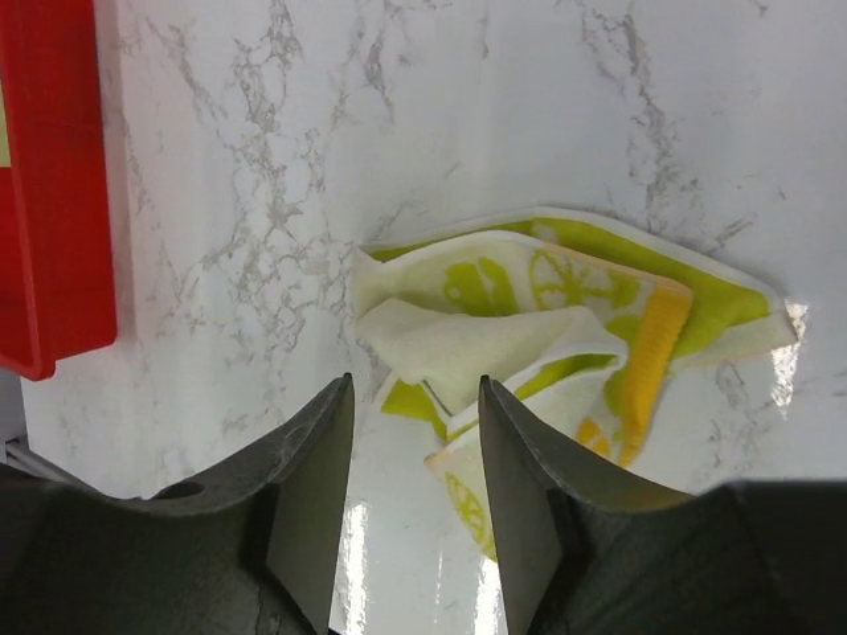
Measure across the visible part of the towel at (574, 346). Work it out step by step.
True span ≈ 14.7 cm
Edge pixels: (481, 221), (644, 441)
Apparent span = sqrt((644 - 481)^2 + (441 - 221)^2) = 274 px
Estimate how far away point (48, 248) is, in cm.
42.7
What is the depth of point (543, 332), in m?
0.220
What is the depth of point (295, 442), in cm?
9.6
